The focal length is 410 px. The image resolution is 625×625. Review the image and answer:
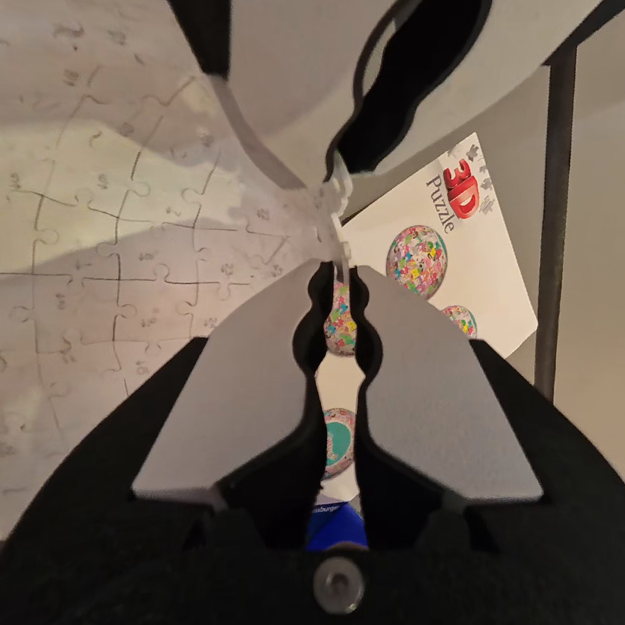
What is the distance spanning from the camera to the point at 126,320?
17.4cm

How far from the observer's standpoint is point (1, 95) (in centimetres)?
12.1

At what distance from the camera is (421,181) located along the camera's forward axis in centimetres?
22.1

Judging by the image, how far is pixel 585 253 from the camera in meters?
0.288

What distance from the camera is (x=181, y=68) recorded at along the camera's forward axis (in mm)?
122

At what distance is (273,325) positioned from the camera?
9.8cm

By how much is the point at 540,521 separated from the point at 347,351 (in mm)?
171

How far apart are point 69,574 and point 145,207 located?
139mm

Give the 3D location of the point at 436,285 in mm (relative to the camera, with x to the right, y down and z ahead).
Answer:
(76, -17, 242)

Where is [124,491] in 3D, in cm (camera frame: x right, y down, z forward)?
(-2.8, 2.7, 6.6)

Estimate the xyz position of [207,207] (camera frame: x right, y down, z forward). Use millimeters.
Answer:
(-42, -43, 170)

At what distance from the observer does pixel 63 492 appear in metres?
0.066

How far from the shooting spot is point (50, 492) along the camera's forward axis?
6.6 centimetres

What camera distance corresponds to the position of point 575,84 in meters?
0.245
